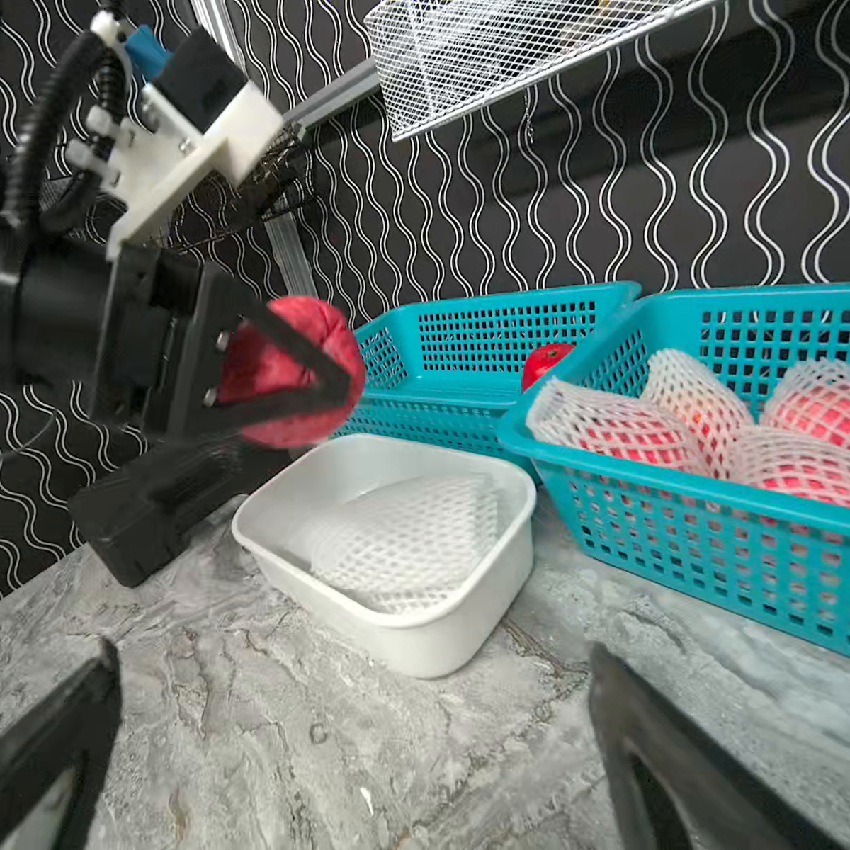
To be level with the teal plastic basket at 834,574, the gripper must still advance ten centimetres.
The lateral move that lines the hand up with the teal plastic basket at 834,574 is twenty-one centimetres to the right.
